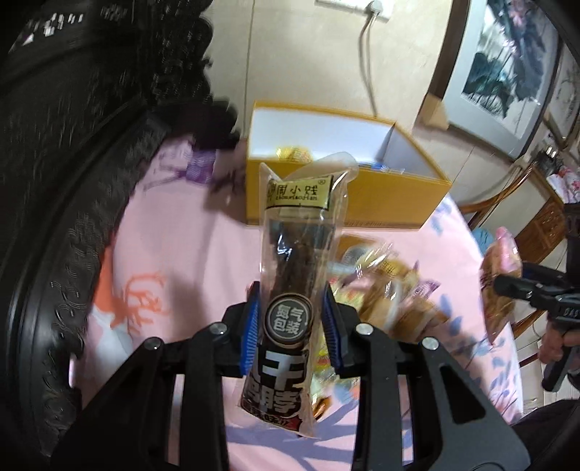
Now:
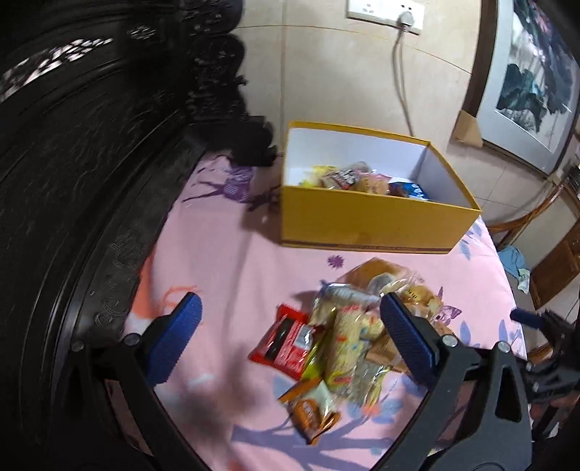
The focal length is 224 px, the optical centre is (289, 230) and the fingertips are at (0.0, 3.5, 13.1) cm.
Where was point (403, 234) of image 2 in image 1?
[373, 210]
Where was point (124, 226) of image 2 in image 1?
[84, 211]
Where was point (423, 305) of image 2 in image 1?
[400, 279]
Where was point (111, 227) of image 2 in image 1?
[71, 212]
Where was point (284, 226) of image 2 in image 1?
[249, 205]
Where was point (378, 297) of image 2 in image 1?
[355, 268]
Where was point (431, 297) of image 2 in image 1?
[407, 270]
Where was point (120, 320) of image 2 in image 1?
[82, 313]
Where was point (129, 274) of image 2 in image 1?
[89, 262]
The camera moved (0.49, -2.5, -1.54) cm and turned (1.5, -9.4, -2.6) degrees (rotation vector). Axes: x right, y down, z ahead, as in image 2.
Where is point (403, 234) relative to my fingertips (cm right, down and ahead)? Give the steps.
In image 1: (373, 210)
Lens distortion: too large to triangulate
Depth by eye ≈ 31.6 cm
Right of the camera ≈ 17.7 cm
Down from the camera ≈ 0.7 cm
From the fingertips = (right, down, depth) - fingertips = (17.7, 0.7, 31.6) - (0.0, 3.5, 13.1) = (17.7, -2.8, 18.5) cm
Would closing now pinch that exact spot? no
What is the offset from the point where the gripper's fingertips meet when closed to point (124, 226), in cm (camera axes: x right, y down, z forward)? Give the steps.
In image 1: (84, 211)
Lens distortion: too large to triangulate
Depth by eye ≈ 24.8 cm
Right of the camera ≈ -22.9 cm
Down from the camera ≈ -0.5 cm
From the fingertips = (right, down, depth) - fingertips = (-22.9, -0.5, 24.8) - (0.0, 3.5, 13.1) = (-22.9, -4.0, 11.7) cm
Would closing now pinch that exact spot? no
